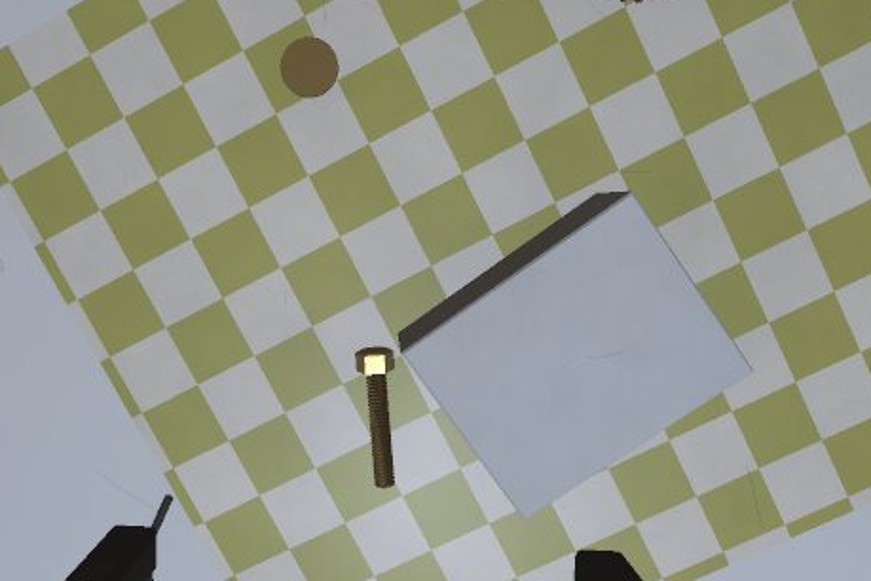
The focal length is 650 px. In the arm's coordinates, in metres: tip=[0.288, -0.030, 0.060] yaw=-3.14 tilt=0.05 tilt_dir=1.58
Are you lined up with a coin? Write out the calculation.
Coin: at (310, 67)
Going straight down, the gripper lands at: (368, 416)
Error right in the picture ≈ -0.026 m
Error up in the picture ≈ 0.129 m
Picture right, in the arm's axes = (cos(yaw), sin(yaw)) = (cos(-3.14), sin(-3.14)) = (-1.000, -0.002)
Picture up, in the arm's axes = (-sin(yaw), cos(yaw)) = (0.002, -1.000)
Move = error right × picture right + error up × picture up = -0.026 × (-1.000, -0.002) + 0.129 × (0.002, -1.000) = (0.026, -0.129) m
Target = tip + move = (0.288, -0.030) + (0.026, -0.129) = (0.314, -0.159) m
Length of the move = √(0.026² + (-0.129)²) = 0.132 m
Lined up (within 0.02 m)? 0.132 ≥ 0.02, so no
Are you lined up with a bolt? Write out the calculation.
Bolt: at (378, 409)
Going straight down, the gripper lands at: (368, 416)
Error right in the picture ≈ 0.003 m
Error up in the picture ≈ 0.006 m
Picture right, in the arm's axes = (cos(yaw), sin(yaw)) = (cos(-3.14), sin(-3.14)) = (-1.000, -0.002)
Picture up, in the arm's axes = (-sin(yaw), cos(yaw)) = (0.002, -1.000)
Move = error right × picture right + error up × picture up = 0.003 × (-1.000, -0.002) + 0.006 × (0.002, -1.000) = (-0.003, -0.006) m
Target = tip + move = (0.288, -0.030) + (-0.003, -0.006) = (0.285, -0.036) m
Length of the move = √((-0.003)² + (-0.006)²) = 0.007 m
Lined up (within 0.02 m)? 0.007 < 0.02, so yes
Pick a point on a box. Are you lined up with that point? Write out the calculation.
Box: at (572, 350)
Going straight down, the gripper lands at: (368, 416)
Error right in the picture ≈ 0.065 m
Error up in the picture ≈ 0.037 m
Picture right, in the arm's axes = (cos(yaw), sin(yaw)) = (cos(-3.14), sin(-3.14)) = (-1.000, -0.002)
Picture up, in the arm's axes = (-sin(yaw), cos(yaw)) = (0.002, -1.000)
Move = error right × picture right + error up × picture up = 0.065 × (-1.000, -0.002) + 0.037 × (0.002, -1.000) = (-0.065, -0.037) m
Target = tip + move = (0.288, -0.030) + (-0.065, -0.037) = (0.223, -0.067) m
Length of the move = √((-0.065)² + (-0.037)²) = 0.075 m
Lined up (within 0.02 m)? 0.075 ≥ 0.02, so no
